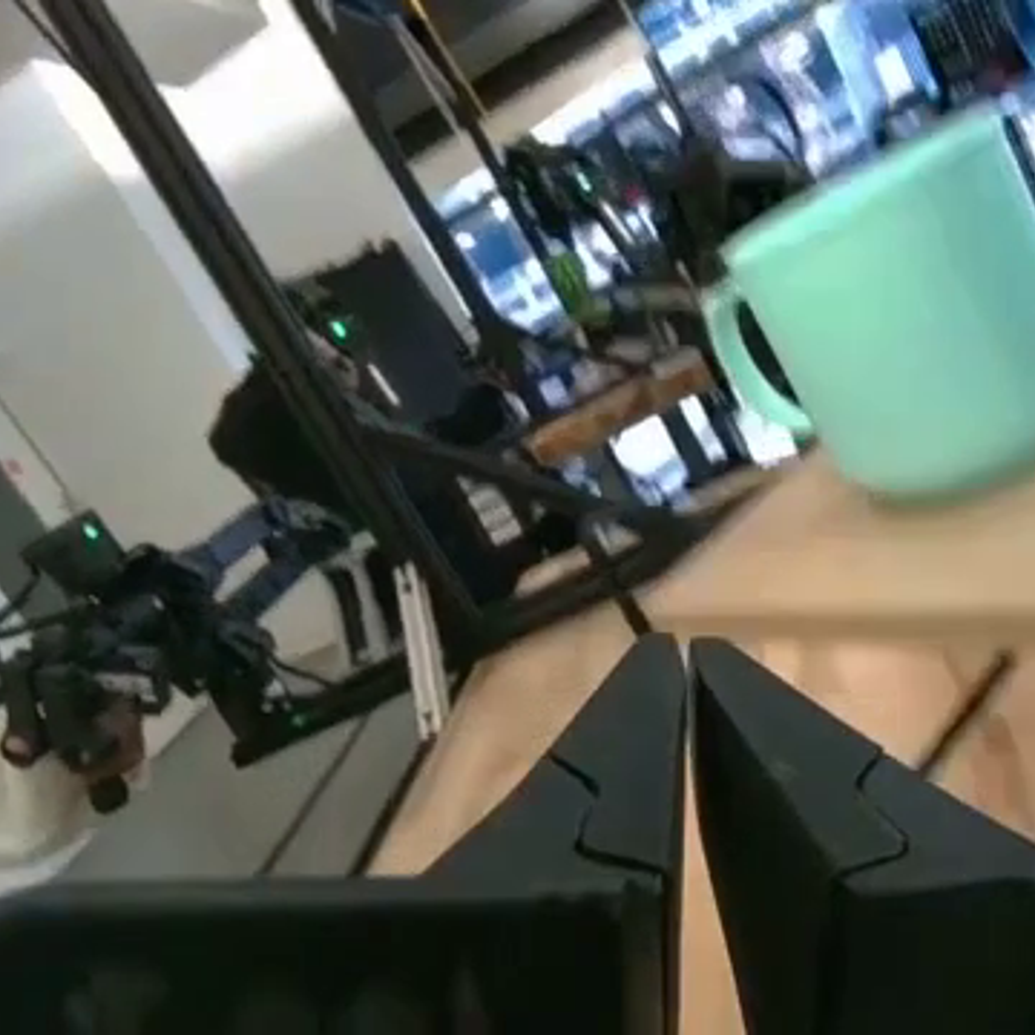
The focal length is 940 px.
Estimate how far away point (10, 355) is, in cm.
426.8
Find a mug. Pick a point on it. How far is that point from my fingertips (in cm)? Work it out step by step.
Where the fingertips would meet: at (707, 676), depth ≈ 10.9 cm
Mug: at (909, 303), depth ≈ 23.9 cm
Ahead = object depth - fingertip depth = 23.9 - 10.9 = 13.0 cm
Right of the fingertips ≈ 6.4 cm
Down from the fingertips ≈ -7.3 cm
Straight-line distance = √(ahead² + right² + down²) = √(13.0² + 6.4² + (-7.3)²) = 16.2 cm
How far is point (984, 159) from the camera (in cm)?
23.8
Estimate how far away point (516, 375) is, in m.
2.50
